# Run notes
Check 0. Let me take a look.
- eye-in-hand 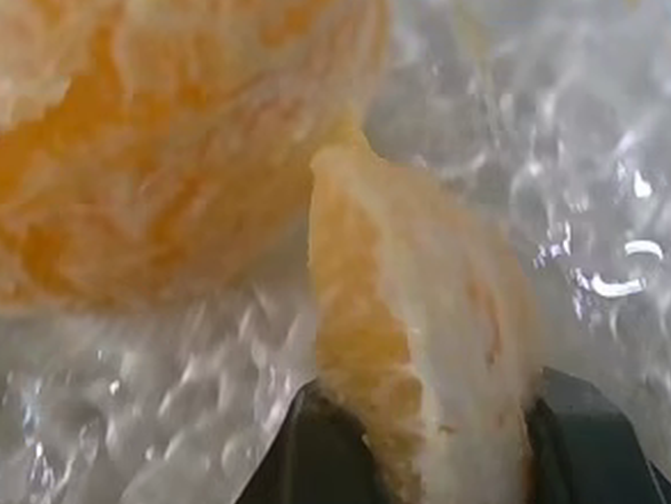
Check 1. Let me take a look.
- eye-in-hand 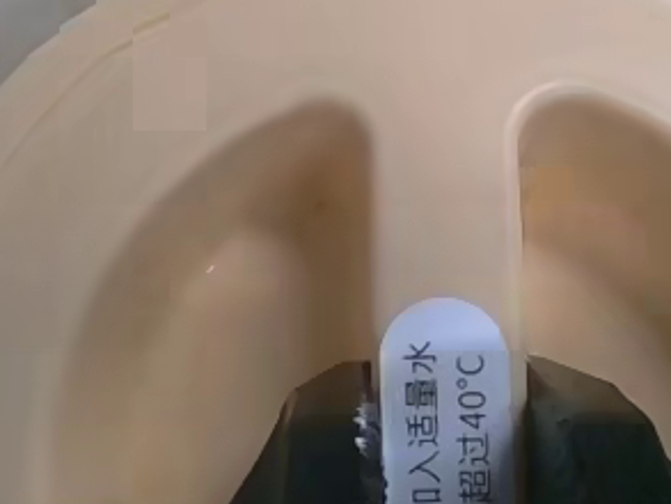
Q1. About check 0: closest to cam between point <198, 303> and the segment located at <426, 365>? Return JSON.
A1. {"estimate": "segment located at <426, 365>"}

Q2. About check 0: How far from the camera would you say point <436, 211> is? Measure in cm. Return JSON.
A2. {"estimate_cm": 8}

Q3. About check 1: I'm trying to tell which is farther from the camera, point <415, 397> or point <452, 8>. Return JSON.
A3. {"estimate": "point <452, 8>"}

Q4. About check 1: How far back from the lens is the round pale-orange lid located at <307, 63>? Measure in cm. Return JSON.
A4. {"estimate_cm": 10}

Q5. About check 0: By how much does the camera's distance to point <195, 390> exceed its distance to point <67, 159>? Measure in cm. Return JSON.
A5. {"estimate_cm": 3}

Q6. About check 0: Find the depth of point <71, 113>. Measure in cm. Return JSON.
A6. {"estimate_cm": 8}

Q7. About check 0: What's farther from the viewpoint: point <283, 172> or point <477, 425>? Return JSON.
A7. {"estimate": "point <283, 172>"}

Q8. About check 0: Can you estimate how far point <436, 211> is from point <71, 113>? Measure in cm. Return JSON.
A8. {"estimate_cm": 3}

